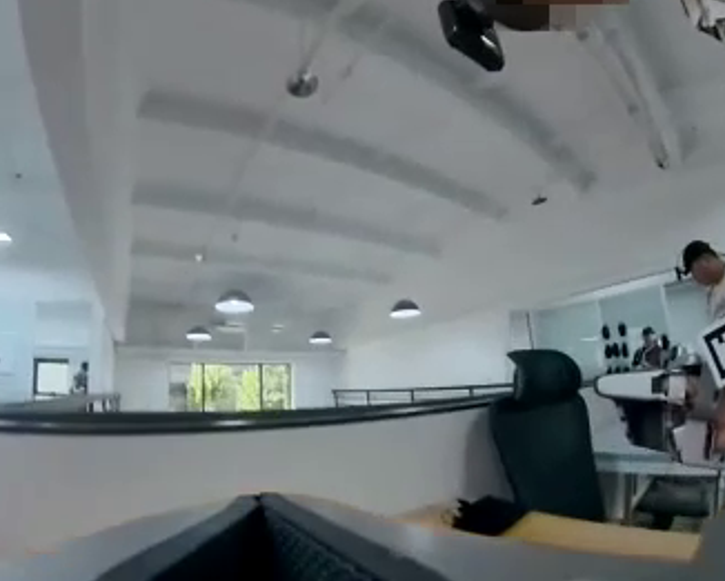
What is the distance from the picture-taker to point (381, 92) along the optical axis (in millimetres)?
3253

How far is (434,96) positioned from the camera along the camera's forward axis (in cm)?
339.3

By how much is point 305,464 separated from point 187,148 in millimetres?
3742

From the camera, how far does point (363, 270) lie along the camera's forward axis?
7063 mm

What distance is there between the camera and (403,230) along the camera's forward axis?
20.167ft

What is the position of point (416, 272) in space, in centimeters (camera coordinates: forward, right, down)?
(732.3, 113.4, -37.3)

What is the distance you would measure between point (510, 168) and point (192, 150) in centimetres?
411.9

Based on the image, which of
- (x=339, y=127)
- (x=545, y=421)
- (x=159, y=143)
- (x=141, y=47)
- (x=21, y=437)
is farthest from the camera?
(x=339, y=127)

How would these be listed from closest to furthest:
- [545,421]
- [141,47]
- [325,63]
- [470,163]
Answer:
[545,421] < [141,47] < [325,63] < [470,163]

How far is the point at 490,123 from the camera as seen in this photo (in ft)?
12.055

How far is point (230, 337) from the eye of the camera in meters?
6.250

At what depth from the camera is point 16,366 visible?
9.318ft

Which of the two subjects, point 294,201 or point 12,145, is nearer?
point 12,145

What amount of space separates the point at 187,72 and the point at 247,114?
31.85 inches

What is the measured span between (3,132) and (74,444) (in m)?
3.982

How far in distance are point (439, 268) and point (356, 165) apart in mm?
3564

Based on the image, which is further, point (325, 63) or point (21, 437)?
point (325, 63)

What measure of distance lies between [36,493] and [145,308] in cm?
638.7

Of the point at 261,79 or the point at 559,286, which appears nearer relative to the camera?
the point at 261,79

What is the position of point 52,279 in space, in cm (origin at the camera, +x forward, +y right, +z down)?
(346.7, -432.1, -30.2)

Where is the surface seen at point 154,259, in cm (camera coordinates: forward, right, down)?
(485.0, -336.6, -60.7)

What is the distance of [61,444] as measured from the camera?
35.7cm

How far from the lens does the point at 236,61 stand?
2557 mm
